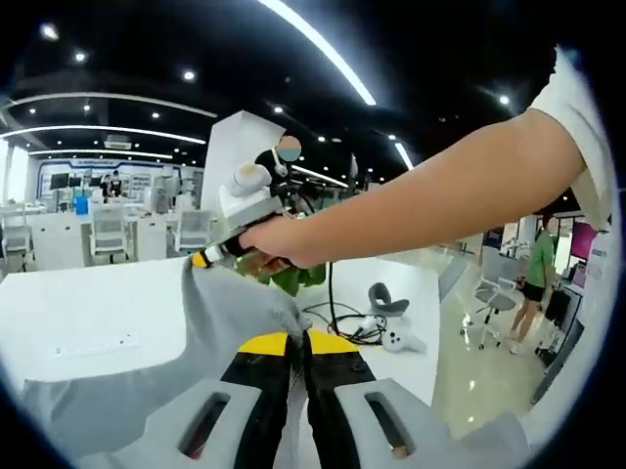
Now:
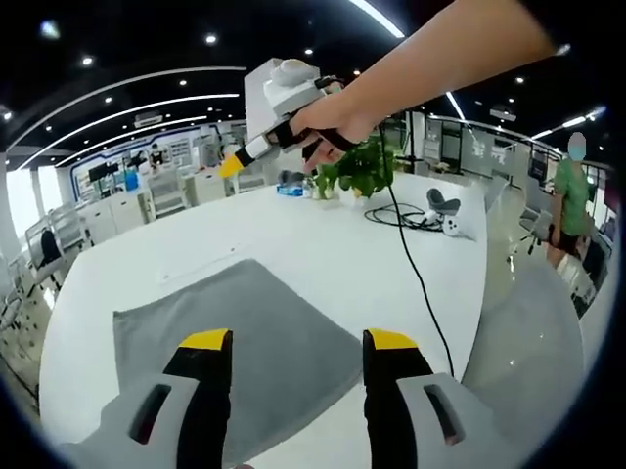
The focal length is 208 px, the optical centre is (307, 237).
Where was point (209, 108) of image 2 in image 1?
[176, 149]
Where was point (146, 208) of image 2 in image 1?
[88, 240]
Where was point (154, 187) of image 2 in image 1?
[100, 220]
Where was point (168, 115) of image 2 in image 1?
[137, 145]
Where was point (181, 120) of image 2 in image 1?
[148, 154]
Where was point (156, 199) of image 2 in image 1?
[98, 235]
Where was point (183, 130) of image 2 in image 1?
[147, 165]
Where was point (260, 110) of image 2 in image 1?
[219, 164]
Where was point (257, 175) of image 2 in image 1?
[201, 233]
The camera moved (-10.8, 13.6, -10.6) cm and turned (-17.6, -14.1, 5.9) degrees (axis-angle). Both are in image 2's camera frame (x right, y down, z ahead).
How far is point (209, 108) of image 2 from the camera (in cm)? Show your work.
In image 1: (176, 149)
Lens distortion: too large to triangulate
Depth by eye ≈ 499.8 cm
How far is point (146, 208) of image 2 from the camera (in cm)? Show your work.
In image 1: (88, 240)
Lens distortion: too large to triangulate
Depth by eye ≈ 205.6 cm
